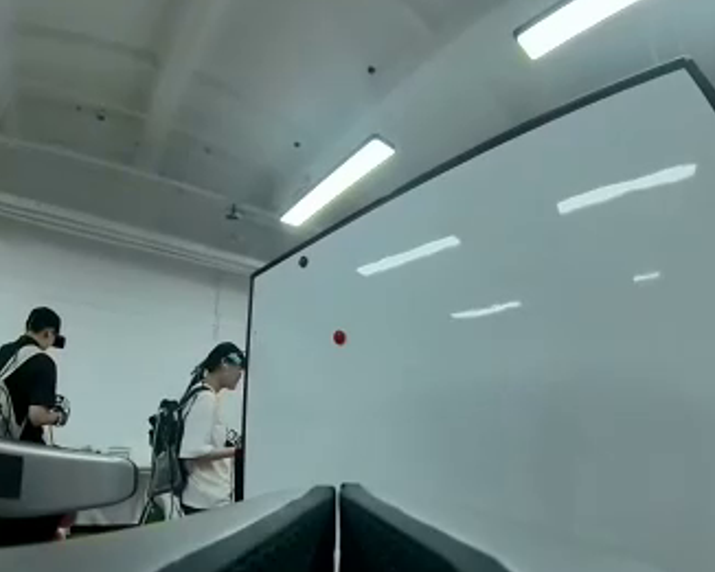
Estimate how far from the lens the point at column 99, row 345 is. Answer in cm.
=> 249.2 centimetres
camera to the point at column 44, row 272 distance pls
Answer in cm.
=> 233.3 centimetres
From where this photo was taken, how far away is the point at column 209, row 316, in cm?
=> 329.8 centimetres
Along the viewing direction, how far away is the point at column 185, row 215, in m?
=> 3.131 metres
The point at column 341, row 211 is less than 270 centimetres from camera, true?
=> nope
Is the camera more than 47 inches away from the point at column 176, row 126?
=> yep
